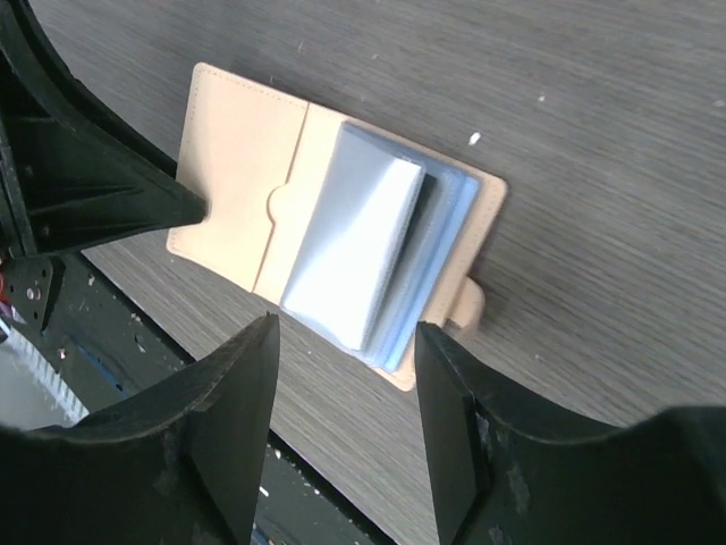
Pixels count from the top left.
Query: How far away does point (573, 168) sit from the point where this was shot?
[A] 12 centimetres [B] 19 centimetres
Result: [B] 19 centimetres
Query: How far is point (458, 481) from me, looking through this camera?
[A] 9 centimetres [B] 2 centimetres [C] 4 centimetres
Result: [A] 9 centimetres
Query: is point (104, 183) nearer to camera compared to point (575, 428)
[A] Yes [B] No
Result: [B] No
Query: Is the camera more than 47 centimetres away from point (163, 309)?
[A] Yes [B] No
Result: [B] No
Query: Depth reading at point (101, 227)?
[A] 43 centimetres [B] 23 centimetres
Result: [B] 23 centimetres
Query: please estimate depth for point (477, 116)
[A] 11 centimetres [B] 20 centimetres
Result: [B] 20 centimetres
